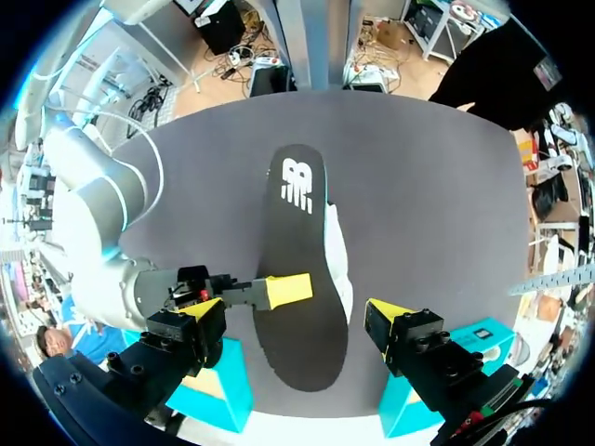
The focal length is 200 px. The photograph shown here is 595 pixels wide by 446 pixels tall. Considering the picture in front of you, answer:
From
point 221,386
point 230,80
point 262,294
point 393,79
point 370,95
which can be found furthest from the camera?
point 230,80

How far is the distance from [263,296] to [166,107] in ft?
7.02

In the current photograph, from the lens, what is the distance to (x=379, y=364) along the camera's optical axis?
1.284 feet

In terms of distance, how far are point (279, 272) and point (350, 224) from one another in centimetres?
27.1

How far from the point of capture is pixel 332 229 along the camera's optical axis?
0.33 m

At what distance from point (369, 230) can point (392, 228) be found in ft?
0.18

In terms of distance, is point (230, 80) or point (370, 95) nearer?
point (370, 95)

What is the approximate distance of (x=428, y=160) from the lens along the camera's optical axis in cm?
38.0

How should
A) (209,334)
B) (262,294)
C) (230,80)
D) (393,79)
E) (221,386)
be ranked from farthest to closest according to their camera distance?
(230,80), (393,79), (221,386), (262,294), (209,334)

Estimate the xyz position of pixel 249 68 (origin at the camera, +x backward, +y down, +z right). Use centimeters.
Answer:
(-123.9, -136.4, -39.5)

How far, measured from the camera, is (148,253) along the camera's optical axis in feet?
1.60

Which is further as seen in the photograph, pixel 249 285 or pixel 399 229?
pixel 399 229

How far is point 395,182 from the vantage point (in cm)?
39.4

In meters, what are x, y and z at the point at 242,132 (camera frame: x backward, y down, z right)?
(-0.441, -0.239, -0.135)

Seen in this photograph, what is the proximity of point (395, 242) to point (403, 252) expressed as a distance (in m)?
0.03

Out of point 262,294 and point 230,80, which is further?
point 230,80

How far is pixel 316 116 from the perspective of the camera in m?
0.42

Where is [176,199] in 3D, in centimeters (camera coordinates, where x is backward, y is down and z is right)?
(-46.8, -7.8, -33.0)

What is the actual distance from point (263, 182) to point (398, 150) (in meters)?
0.33

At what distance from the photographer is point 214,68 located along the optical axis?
50.75 inches

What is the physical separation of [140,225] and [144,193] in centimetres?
35.1

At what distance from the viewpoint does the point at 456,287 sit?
0.37 meters

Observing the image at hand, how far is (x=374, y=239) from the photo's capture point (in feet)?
1.31
